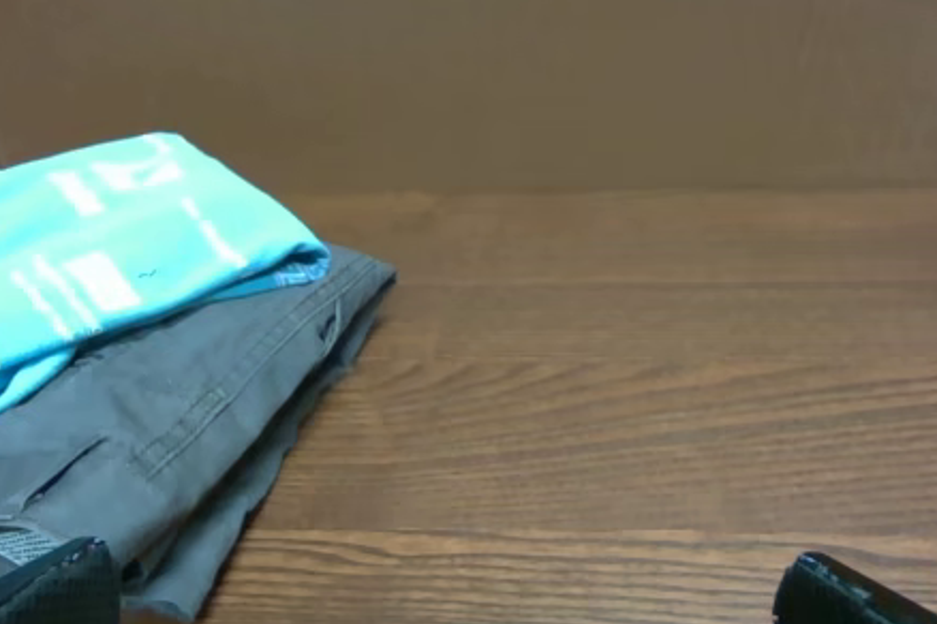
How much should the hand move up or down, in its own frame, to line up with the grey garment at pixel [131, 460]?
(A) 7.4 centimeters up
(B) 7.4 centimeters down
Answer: B
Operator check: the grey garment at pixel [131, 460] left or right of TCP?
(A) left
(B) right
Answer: A
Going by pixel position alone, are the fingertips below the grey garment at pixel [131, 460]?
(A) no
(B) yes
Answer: B
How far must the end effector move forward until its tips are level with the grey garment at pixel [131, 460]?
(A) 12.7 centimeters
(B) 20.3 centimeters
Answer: A
